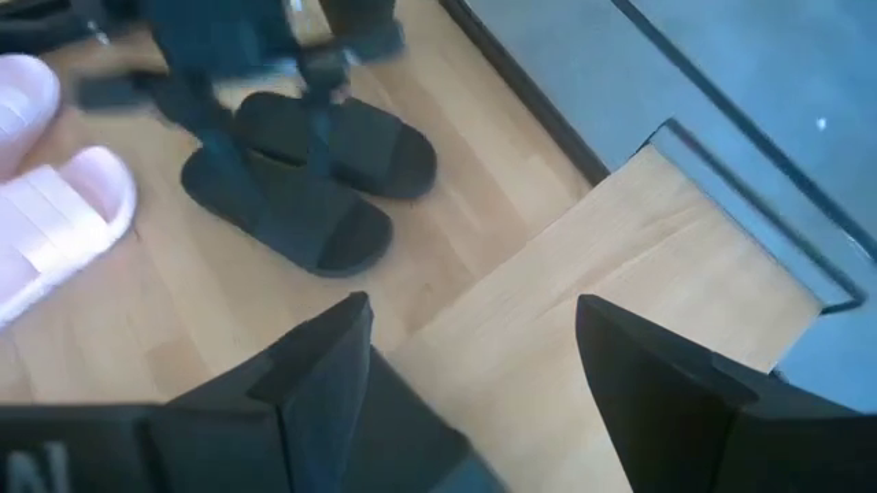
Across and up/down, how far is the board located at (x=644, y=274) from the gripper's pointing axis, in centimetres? You'd move 15.7 cm right and 9.5 cm down.
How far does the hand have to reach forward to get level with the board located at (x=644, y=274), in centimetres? 23.7 cm along the approach axis.
